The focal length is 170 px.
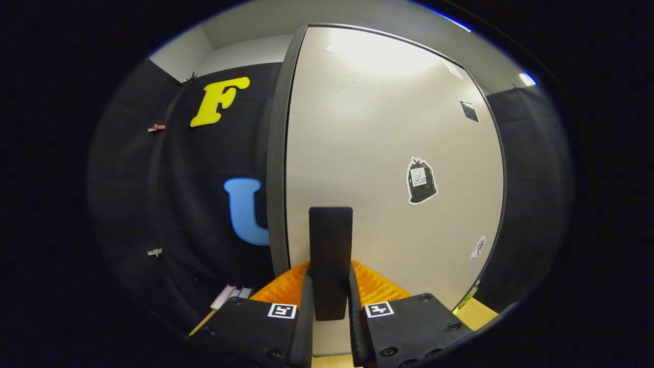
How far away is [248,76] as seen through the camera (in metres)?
0.541

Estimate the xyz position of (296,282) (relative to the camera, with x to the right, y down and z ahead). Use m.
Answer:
(-0.025, 0.076, 0.101)

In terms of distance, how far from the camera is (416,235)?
153 millimetres

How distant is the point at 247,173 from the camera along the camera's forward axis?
1.881 feet

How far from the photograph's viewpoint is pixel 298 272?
11.6cm

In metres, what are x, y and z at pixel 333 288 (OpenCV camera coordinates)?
(0.002, 0.084, 0.105)

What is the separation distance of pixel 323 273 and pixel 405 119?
178mm

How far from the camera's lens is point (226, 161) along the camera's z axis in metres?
0.558

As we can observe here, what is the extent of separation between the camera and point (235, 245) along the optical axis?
22.03 inches

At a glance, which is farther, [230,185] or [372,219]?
[230,185]

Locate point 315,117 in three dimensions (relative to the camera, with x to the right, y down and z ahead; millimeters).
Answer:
(-14, -77, 139)

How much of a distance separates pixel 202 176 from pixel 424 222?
743mm

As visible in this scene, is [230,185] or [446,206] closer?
[446,206]

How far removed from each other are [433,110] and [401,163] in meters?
0.100

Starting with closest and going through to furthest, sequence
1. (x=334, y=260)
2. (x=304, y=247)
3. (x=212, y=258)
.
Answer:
(x=334, y=260)
(x=304, y=247)
(x=212, y=258)

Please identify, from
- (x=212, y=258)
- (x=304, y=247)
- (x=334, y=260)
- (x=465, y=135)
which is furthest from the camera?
(x=212, y=258)

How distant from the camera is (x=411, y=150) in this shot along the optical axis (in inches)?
5.82

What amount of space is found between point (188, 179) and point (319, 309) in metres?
0.746

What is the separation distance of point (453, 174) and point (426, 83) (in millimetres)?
147

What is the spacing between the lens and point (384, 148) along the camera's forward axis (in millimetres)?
145

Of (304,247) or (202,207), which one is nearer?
(304,247)

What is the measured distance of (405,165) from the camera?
147 millimetres

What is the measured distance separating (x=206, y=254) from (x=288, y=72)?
777 millimetres
